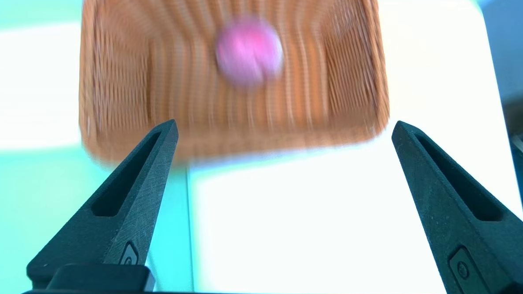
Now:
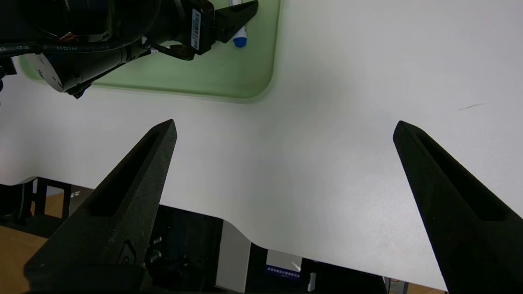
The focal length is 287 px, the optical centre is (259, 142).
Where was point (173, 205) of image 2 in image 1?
out of view
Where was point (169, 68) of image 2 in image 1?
out of view
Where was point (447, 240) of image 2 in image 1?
on the gripper
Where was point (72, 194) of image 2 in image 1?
out of view
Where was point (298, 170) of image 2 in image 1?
out of view
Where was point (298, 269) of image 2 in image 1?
out of view
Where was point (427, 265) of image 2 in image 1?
out of view
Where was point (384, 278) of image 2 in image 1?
out of view
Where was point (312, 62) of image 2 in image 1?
out of view
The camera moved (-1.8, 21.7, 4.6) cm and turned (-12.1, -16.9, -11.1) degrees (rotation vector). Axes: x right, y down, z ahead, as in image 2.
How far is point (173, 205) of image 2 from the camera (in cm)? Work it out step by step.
Match in image 1: out of view, so can't triangulate
Estimated depth ≈ 36.9 cm
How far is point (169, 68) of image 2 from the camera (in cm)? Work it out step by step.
Match in image 1: out of view, so can't triangulate
Estimated depth ≈ 35.9 cm
